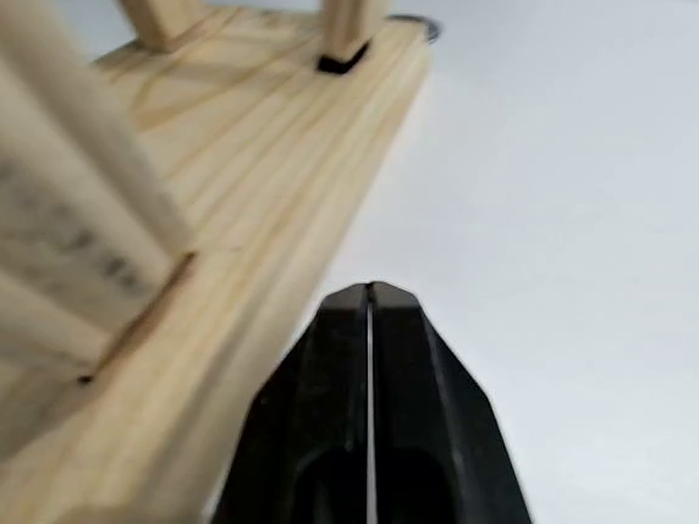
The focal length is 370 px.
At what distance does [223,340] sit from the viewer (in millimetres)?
93

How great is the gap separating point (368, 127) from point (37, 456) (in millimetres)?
143

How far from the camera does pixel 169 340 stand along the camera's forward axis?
9.2cm

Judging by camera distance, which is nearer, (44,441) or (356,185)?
(44,441)

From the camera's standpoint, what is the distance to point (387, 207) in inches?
5.56

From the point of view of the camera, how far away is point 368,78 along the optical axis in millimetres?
163

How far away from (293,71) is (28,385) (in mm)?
147

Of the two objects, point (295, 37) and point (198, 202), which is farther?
point (295, 37)

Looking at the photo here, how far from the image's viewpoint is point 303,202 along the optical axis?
0.371ft

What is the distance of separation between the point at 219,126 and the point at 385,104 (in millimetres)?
69

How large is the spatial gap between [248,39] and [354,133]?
0.092 metres

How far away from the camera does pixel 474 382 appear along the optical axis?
0.209 feet

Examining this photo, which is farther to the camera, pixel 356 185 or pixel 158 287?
pixel 356 185

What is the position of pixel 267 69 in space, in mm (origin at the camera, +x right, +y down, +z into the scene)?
(-36, -85, 169)

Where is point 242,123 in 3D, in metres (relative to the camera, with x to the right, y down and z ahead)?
(-0.040, -0.052, 0.144)

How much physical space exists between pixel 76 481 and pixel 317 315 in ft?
0.217

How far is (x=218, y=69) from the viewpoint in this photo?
0.173m

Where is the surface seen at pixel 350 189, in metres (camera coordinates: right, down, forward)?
(0.000, -0.026, 0.135)

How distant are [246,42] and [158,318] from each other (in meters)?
0.154

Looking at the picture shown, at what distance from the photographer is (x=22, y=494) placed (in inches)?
3.18

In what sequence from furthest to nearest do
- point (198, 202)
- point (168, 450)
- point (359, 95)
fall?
1. point (359, 95)
2. point (198, 202)
3. point (168, 450)

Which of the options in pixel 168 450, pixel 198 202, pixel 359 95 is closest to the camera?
pixel 168 450

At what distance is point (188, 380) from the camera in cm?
8.8
